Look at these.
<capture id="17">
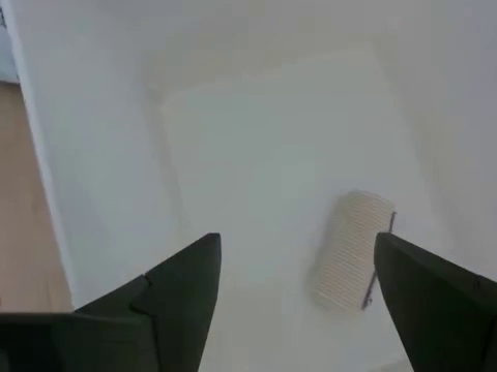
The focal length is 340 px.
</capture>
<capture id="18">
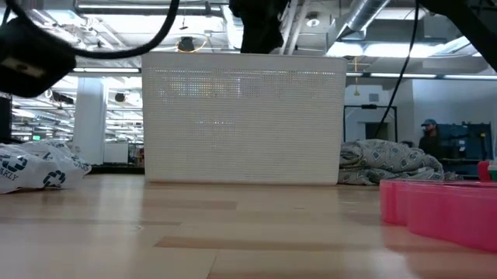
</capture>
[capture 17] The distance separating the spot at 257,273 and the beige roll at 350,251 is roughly 9.5 centimetres.
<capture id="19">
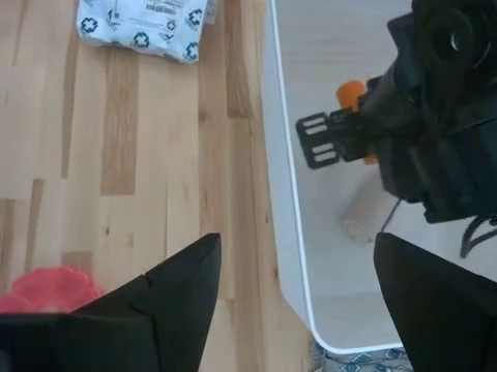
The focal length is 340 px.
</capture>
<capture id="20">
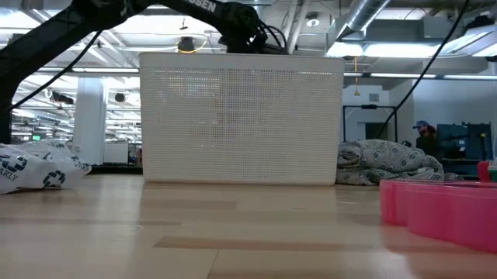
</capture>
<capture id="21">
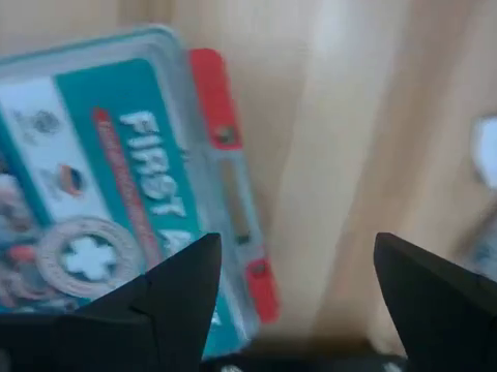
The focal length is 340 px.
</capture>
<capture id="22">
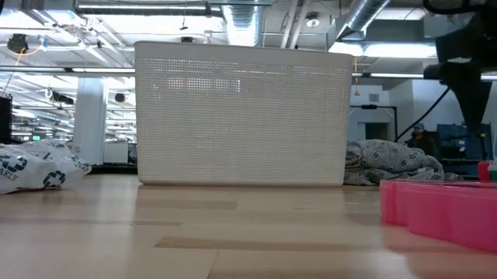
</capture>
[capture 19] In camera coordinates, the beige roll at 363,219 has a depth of 45.0 centimetres.
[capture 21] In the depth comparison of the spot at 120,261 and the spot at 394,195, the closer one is the spot at 120,261.
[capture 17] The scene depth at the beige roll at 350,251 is 30.1 centimetres.
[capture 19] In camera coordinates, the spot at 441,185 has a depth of 23.1 centimetres.
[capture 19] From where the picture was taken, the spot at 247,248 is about 46.7 centimetres away.
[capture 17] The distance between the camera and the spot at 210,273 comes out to 9.1 centimetres.
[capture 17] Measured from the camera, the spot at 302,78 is 36.1 centimetres away.
